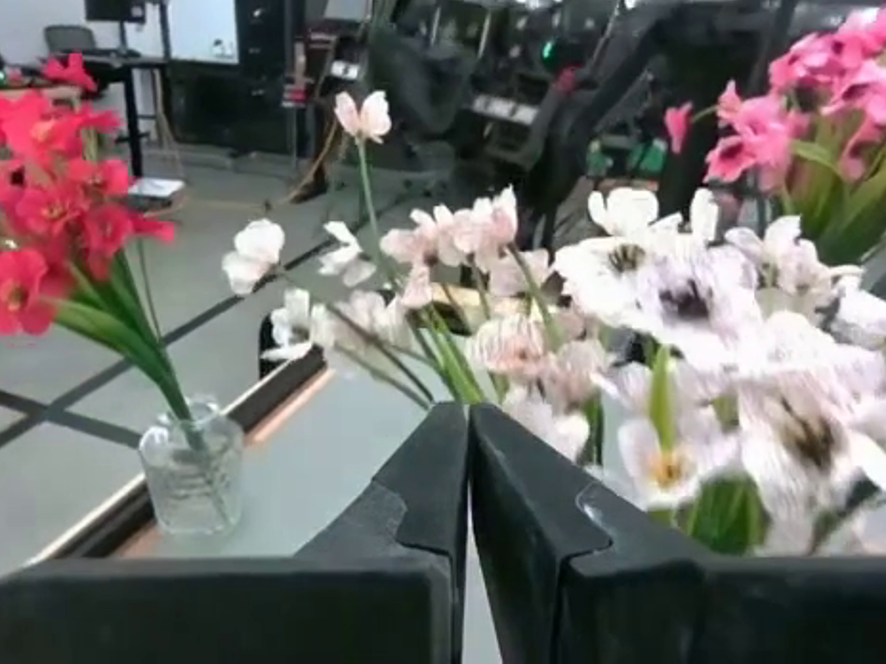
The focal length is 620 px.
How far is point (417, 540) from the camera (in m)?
0.061
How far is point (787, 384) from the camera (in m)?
0.125
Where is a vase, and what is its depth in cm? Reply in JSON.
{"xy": [188, 445], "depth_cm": 43.0}
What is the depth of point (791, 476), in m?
0.121
